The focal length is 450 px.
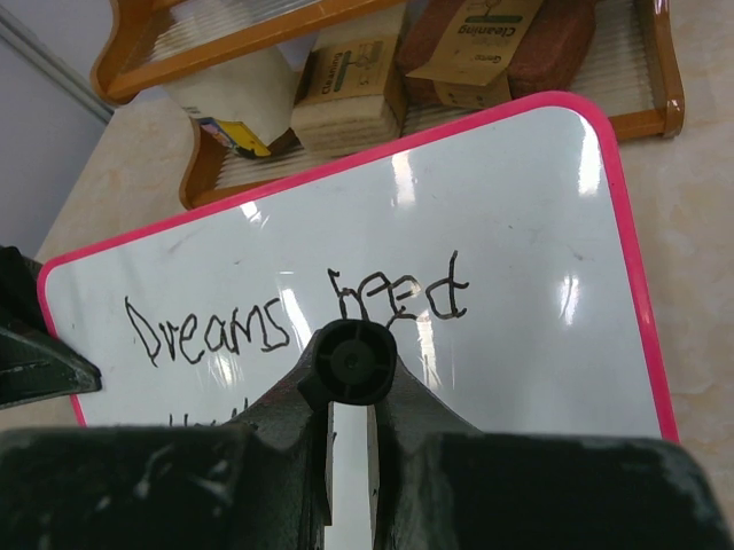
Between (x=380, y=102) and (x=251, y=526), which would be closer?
(x=251, y=526)

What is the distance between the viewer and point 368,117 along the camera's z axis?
40.5 cm

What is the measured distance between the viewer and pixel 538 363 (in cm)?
19.7

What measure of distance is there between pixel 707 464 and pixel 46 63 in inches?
37.84

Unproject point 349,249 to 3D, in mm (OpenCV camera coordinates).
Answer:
(-9, -14, 219)

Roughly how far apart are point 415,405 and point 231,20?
0.448m

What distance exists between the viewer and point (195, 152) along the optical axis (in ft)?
1.756

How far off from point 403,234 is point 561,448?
0.178 meters

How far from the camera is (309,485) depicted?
70 millimetres

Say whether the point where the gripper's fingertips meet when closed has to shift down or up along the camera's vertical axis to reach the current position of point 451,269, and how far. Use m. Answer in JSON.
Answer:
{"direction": "up", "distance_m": 0.024}

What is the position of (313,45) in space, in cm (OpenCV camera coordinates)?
(-5.6, -24.6, 47.0)

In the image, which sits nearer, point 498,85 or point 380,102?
point 498,85

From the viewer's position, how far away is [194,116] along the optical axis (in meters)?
0.473

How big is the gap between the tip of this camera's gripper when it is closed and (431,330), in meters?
0.071

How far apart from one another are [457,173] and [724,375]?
216 millimetres

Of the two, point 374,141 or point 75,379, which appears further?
point 374,141

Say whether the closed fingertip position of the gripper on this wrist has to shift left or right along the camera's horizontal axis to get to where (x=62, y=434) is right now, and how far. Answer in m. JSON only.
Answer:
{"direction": "left", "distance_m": 0.020}

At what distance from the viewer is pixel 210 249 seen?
24.8 centimetres

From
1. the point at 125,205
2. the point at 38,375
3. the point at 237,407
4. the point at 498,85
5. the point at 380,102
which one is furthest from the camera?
the point at 125,205

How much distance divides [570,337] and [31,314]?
1.119ft

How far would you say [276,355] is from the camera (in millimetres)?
243

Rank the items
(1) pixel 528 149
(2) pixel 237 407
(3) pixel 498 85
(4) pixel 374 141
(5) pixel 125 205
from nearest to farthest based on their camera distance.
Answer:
1. (1) pixel 528 149
2. (2) pixel 237 407
3. (3) pixel 498 85
4. (4) pixel 374 141
5. (5) pixel 125 205

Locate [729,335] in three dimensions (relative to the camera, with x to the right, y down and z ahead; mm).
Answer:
(224, 35, 274)

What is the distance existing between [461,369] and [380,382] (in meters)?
0.126

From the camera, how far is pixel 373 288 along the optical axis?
218mm

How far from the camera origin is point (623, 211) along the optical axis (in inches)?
6.94

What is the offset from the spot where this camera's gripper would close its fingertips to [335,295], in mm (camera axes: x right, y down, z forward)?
(-12, -12, 76)
